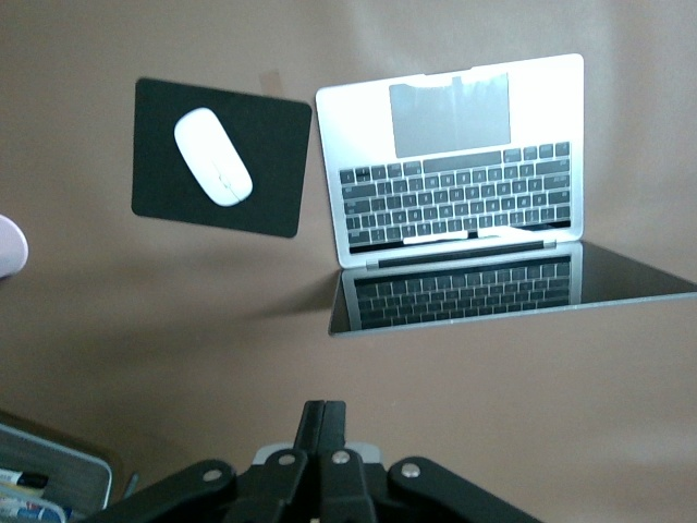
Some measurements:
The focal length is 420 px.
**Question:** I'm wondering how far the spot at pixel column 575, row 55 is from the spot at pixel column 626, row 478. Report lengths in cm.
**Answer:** 58.0 cm

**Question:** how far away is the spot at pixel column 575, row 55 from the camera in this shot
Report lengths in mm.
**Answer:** 469 mm

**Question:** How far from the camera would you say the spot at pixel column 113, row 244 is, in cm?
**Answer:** 53.1 cm

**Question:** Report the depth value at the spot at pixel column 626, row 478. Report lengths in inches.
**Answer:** 23.8 in

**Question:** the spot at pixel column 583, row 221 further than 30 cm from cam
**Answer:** Yes

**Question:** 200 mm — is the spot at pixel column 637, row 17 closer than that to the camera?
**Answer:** No

